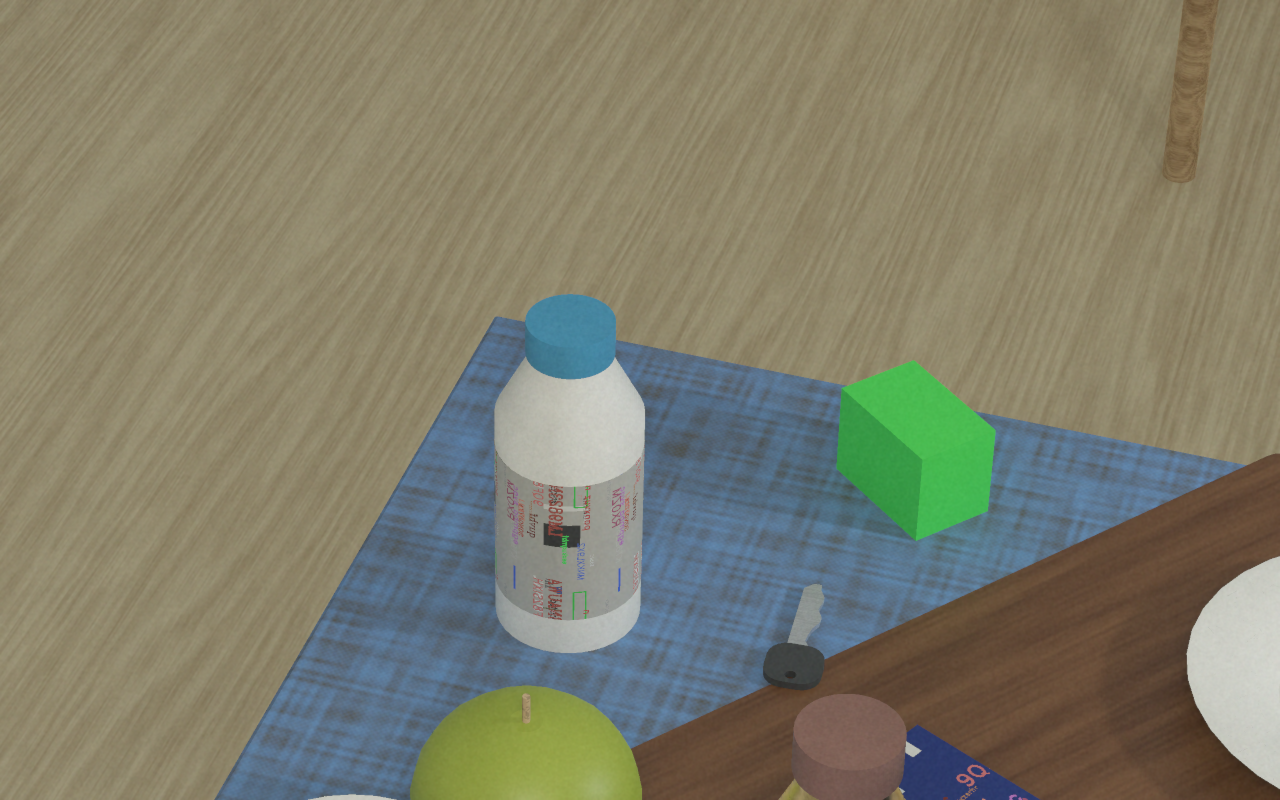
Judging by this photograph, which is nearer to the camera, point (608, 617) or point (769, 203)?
point (608, 617)

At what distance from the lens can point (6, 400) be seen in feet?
9.16

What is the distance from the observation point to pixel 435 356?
2.85 metres

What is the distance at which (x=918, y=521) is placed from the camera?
4.340 feet

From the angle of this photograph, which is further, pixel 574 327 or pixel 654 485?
pixel 654 485

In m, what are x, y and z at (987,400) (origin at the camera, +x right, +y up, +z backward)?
(0.264, 0.000, -2.817)

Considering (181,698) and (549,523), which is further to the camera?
(181,698)

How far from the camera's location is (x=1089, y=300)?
292.3cm

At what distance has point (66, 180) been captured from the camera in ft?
9.94

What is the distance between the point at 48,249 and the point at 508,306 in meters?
0.38

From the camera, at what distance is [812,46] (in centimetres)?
321.7

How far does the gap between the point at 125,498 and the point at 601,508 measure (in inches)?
59.34

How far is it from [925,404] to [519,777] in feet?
0.88

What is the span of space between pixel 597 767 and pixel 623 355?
30.0cm

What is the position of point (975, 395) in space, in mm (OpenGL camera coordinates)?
(256, 3, -2822)

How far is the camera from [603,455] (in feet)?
4.03

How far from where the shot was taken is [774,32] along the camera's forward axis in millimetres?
3234
